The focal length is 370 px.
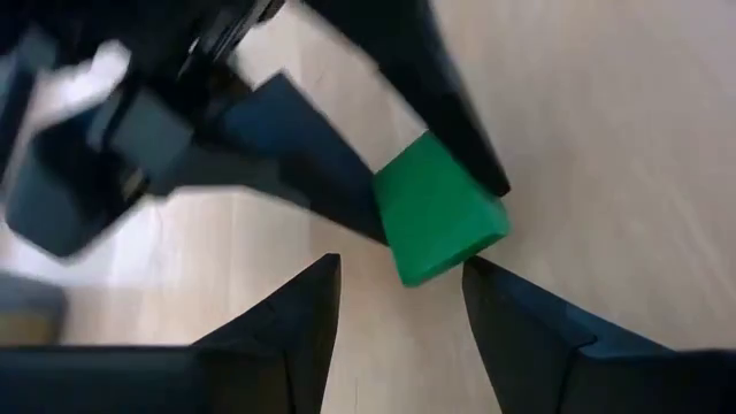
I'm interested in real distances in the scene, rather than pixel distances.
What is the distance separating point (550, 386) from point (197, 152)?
0.088 meters

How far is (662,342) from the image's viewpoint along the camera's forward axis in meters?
0.108

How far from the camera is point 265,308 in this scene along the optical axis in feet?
0.235

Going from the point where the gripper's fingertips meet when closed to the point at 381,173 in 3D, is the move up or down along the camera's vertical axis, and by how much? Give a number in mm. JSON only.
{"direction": "up", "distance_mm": 31}

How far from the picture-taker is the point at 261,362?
50 millimetres

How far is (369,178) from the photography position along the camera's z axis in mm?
121

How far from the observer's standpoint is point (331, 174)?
110 mm

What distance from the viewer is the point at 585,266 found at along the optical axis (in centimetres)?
12.3

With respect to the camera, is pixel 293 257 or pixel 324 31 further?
pixel 324 31

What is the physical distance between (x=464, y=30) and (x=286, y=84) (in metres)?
0.098

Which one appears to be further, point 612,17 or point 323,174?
point 612,17

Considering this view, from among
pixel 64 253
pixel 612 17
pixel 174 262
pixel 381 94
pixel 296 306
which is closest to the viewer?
pixel 296 306

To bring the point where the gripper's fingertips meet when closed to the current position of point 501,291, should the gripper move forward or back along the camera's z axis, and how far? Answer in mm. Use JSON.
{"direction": "back", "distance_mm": 27}

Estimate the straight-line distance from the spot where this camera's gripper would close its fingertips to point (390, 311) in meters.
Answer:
0.041

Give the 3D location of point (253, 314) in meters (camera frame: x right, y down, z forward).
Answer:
(-0.022, 0.019, 0.070)

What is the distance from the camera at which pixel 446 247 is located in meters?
0.093

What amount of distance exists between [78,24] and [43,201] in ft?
0.162

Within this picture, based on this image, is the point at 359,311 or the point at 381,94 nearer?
the point at 359,311

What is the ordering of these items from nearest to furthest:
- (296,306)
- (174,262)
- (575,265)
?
(296,306) → (575,265) → (174,262)

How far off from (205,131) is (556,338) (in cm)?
8.6

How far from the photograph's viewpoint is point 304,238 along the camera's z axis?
175mm

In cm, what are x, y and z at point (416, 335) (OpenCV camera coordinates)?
(1.7, 4.6, 13.8)

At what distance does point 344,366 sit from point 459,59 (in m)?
0.144

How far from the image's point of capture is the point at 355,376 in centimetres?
14.2

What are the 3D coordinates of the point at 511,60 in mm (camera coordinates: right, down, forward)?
(61, -65, 161)

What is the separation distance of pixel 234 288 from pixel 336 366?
6.8cm

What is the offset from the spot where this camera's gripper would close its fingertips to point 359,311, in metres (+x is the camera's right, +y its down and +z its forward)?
(-0.015, 0.021, 0.041)
